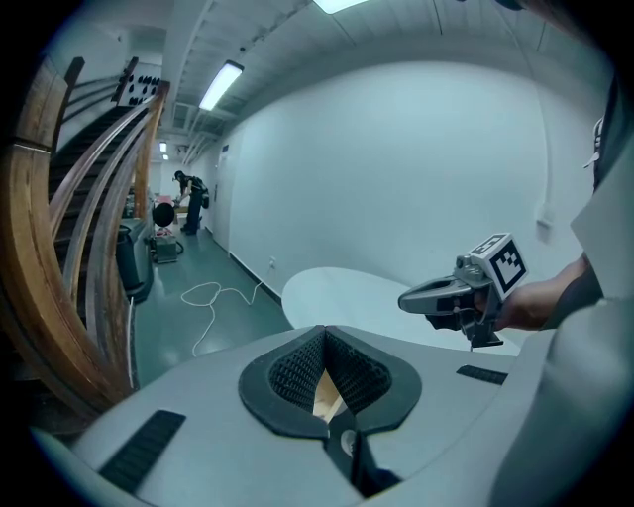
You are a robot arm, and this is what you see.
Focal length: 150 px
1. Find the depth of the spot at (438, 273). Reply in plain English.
The spot at (438, 273) sits about 64.5 cm away.
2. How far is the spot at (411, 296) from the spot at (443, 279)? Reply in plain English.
7.6 cm or so.
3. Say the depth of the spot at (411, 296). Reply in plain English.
Looks like 20.1 cm.
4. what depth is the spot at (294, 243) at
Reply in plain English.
It's about 124.3 cm away.
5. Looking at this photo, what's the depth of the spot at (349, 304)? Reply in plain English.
Maybe 49.7 cm.
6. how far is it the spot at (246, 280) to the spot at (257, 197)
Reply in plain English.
Roughly 100.4 cm in a straight line.
